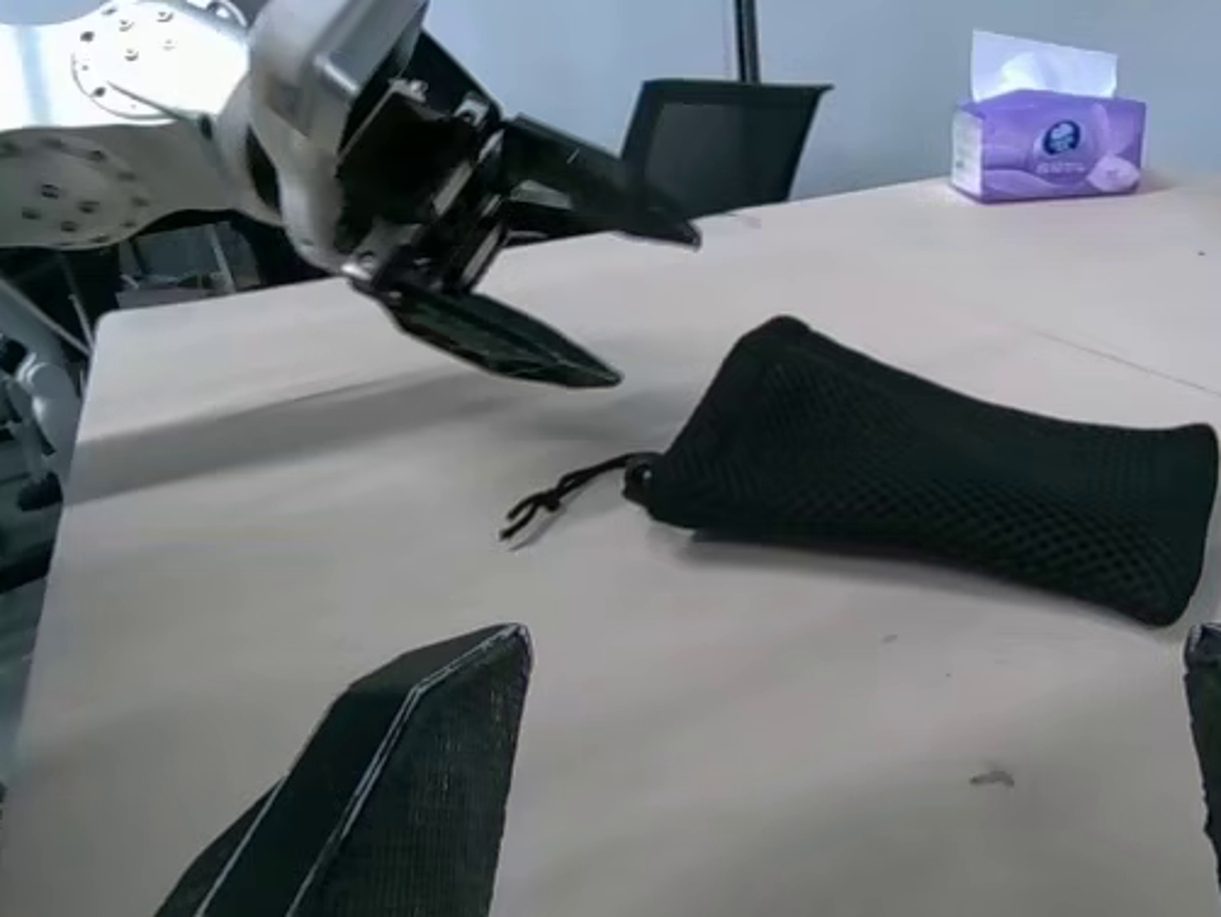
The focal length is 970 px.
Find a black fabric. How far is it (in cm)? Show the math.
Location: (813, 446)
Edges: (693, 414), (1208, 520)
Span in pixels = √((1208 − 693)² + (520 − 414)²) = 526 px
Real span ≈ 14.4 cm
Distance = focal length × real span ÷ span in pixels = 970 × 14.4 ÷ 526 = 26.6 cm
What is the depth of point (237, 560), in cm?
29.7
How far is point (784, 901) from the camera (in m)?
0.168
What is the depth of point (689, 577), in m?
0.272
